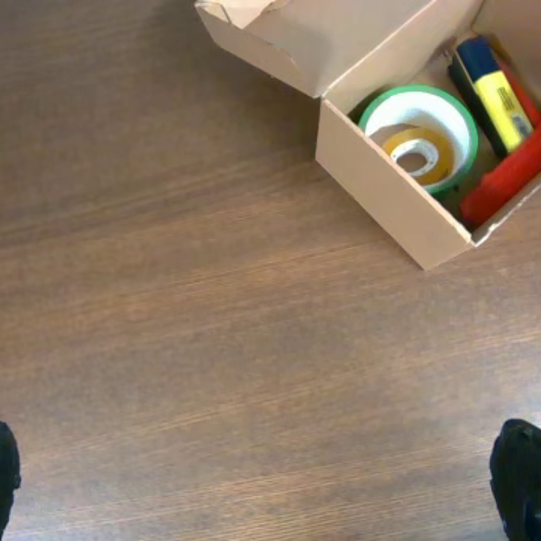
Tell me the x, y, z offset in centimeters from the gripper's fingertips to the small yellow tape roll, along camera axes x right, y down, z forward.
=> (13.3, -14.1, 30.7)
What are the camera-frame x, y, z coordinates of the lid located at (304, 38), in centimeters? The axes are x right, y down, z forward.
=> (3.1, -16.4, 34.1)
